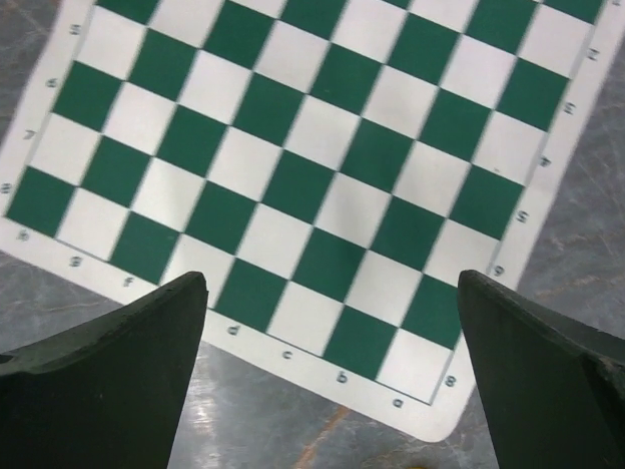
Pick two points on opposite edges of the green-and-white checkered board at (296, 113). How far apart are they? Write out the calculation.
True size ≈ 33.6 cm
Endpoints: (59, 12), (544, 219)
Size in the image = sqrt((544 - 59)^2 + (219 - 12)^2) = 527 px
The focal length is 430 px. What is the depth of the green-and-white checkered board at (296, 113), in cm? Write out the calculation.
Depth = focal length * true size / size in the image = 430 * 33.6 / 527 = 27.4 cm
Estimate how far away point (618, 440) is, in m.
0.065
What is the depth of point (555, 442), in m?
0.084
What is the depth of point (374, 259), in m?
0.269
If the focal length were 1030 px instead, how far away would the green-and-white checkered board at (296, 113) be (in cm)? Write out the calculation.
Depth = focal length * true size / size in the image = 1030 * 33.6 / 527 = 65.7 cm
